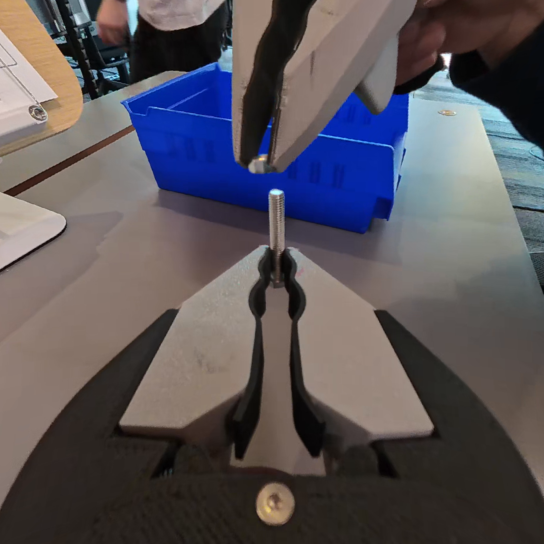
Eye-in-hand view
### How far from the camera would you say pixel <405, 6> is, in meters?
0.095 m

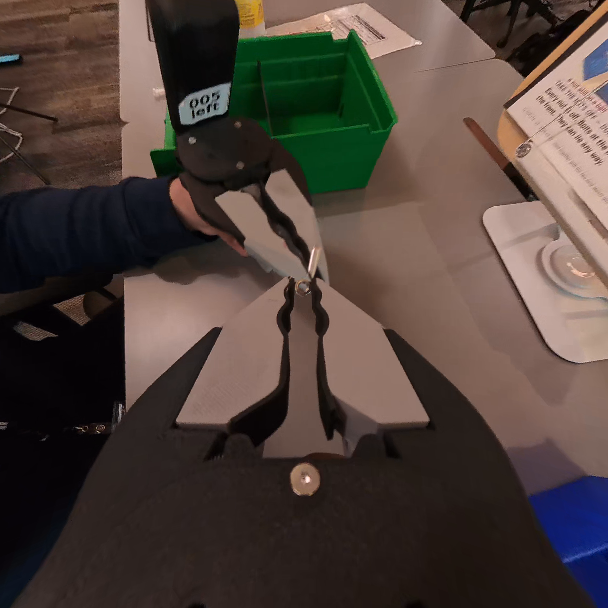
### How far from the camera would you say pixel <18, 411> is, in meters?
0.274 m

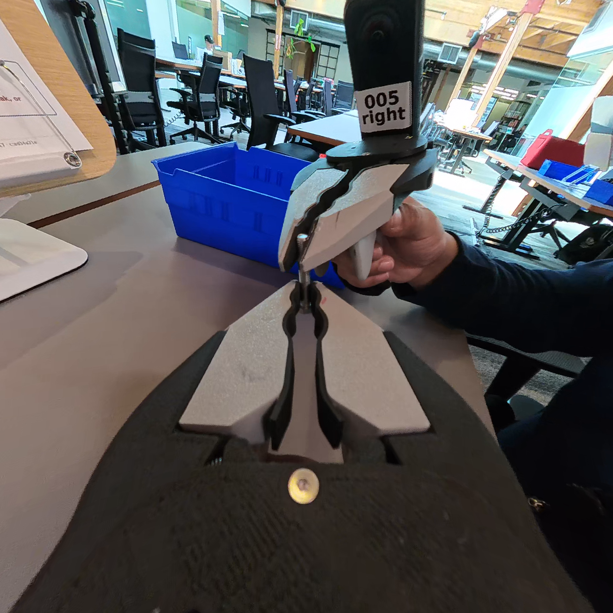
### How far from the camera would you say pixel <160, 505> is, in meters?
0.047 m

